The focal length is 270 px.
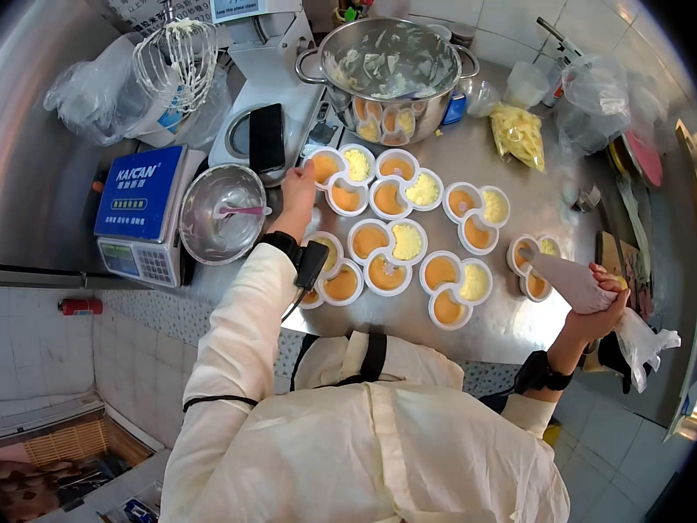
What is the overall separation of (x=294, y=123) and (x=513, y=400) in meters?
0.686

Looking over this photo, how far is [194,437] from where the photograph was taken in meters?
0.166

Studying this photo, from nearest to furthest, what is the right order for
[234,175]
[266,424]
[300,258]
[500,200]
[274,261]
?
1. [266,424]
2. [274,261]
3. [300,258]
4. [500,200]
5. [234,175]

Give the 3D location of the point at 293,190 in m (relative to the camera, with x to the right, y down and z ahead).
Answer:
(-0.086, -0.112, 0.405)

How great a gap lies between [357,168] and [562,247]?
50.7 cm

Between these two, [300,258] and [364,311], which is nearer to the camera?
[300,258]

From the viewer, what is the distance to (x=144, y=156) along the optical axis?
0.473 metres

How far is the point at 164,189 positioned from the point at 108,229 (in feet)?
0.766

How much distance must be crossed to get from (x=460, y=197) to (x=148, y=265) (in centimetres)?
70.4

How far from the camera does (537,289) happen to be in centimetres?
45.5

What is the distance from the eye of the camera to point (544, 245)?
44.9 cm

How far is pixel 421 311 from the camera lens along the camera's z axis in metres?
0.505

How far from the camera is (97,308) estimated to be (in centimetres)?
138.4

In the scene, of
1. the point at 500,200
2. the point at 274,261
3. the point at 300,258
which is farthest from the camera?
the point at 500,200

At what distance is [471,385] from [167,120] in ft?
5.397

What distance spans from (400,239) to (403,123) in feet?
0.701

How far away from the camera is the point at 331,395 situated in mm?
232

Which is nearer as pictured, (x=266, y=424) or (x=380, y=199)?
(x=266, y=424)

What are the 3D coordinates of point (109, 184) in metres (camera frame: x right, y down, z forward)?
(-0.635, -0.213, 0.481)

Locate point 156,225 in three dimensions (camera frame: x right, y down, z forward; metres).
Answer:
(-0.391, -0.077, 0.444)

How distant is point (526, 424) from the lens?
0.276m

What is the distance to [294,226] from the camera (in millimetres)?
385

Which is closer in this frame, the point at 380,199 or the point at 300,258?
the point at 300,258
